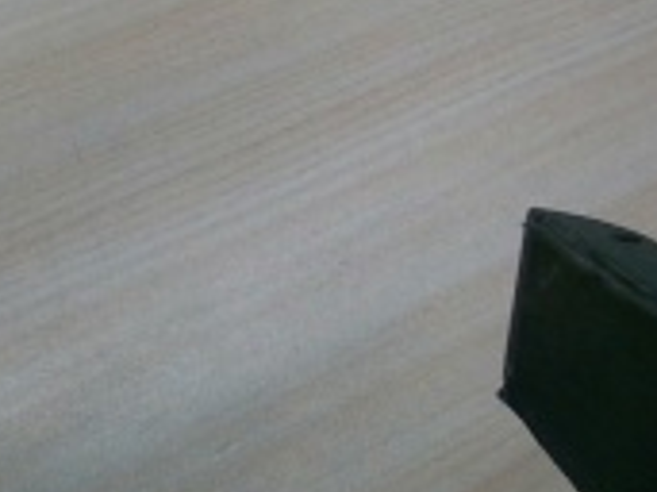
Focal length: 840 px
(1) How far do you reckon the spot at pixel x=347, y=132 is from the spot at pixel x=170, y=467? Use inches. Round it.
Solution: That's roughly 3 in.
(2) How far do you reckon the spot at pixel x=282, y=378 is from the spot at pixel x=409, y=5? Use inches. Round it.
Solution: That's roughly 4 in.
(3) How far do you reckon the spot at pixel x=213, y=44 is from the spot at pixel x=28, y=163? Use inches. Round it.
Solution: That's roughly 2 in.
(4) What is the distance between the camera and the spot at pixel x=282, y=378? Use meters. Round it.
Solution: Depth: 0.14 m.
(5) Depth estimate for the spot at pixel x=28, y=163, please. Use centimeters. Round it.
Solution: The camera is 15 cm from the spot at pixel x=28, y=163.
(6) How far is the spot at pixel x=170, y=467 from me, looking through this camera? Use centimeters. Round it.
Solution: It's 13 cm away.
